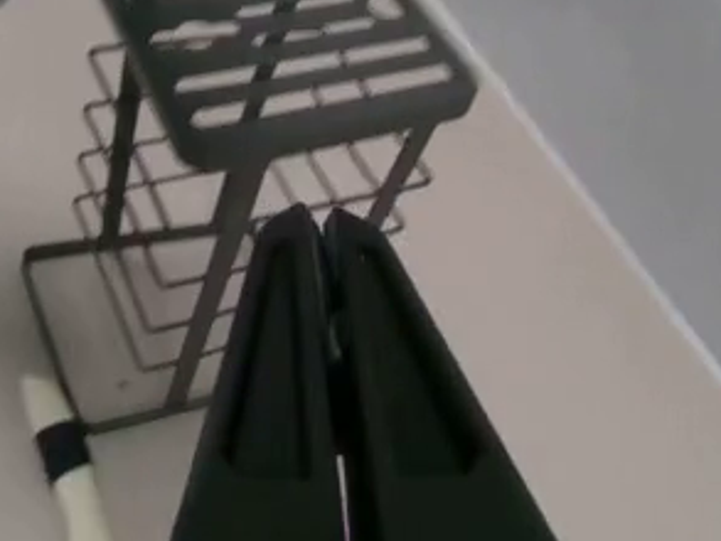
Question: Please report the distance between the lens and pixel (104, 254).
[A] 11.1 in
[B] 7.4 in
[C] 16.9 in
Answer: C

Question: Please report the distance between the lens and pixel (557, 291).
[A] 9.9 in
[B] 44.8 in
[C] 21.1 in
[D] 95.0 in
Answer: C

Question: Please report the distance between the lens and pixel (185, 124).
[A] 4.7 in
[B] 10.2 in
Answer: B

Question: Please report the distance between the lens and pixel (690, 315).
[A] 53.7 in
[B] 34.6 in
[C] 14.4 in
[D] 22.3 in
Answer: D

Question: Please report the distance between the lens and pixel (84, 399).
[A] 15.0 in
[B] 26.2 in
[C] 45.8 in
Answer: A

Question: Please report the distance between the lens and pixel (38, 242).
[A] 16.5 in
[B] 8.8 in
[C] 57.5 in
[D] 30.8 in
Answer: A

